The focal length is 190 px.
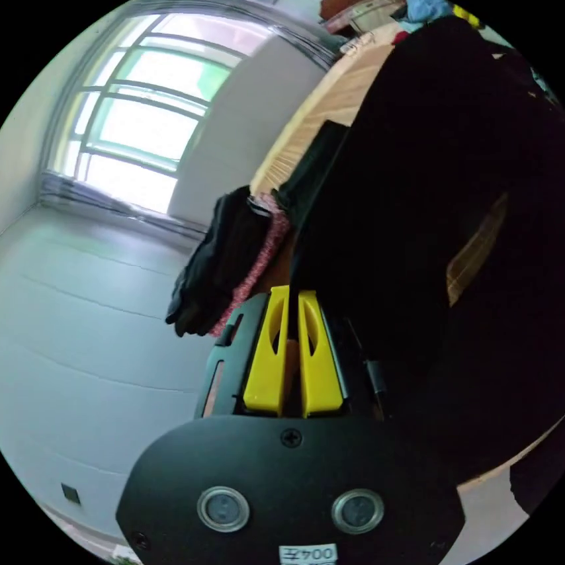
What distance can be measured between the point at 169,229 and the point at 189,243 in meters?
0.455

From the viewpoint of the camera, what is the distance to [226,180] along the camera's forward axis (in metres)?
2.910

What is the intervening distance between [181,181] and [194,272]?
2794mm

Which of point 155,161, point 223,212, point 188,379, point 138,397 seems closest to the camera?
point 223,212

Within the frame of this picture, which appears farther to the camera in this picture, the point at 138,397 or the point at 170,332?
the point at 170,332

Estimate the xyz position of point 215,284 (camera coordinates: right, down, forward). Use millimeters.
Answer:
(-342, 9, 917)

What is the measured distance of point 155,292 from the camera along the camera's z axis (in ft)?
7.256

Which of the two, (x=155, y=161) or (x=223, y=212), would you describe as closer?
(x=223, y=212)

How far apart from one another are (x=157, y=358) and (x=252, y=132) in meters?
3.437

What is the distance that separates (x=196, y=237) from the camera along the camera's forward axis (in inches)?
125.51

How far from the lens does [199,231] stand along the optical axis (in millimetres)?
3146

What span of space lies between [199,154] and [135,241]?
1.830 meters

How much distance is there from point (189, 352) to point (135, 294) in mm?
1065

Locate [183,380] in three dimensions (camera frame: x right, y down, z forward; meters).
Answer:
(-1.016, 0.975, 1.576)

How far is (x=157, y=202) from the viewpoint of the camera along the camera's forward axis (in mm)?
2844

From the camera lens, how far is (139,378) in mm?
1312

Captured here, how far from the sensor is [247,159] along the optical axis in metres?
2.750

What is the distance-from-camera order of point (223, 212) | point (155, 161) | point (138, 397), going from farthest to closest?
point (155, 161)
point (138, 397)
point (223, 212)

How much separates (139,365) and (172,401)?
0.482m

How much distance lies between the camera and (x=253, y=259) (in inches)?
35.79

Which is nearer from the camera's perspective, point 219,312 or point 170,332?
point 219,312

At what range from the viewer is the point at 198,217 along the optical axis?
10.491 ft

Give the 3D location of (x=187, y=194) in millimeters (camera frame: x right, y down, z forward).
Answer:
(-1691, -1580, 2889)
